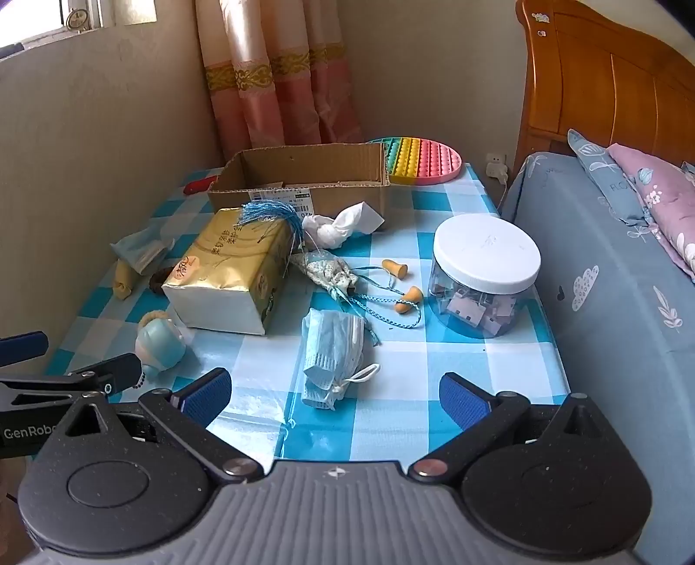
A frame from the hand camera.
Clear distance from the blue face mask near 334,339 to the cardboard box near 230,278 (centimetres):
3.7cm
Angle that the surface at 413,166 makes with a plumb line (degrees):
88 deg
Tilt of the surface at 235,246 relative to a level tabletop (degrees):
1 deg
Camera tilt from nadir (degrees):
46 deg
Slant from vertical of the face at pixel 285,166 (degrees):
7 deg
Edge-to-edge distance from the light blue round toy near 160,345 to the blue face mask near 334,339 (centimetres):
10.7cm
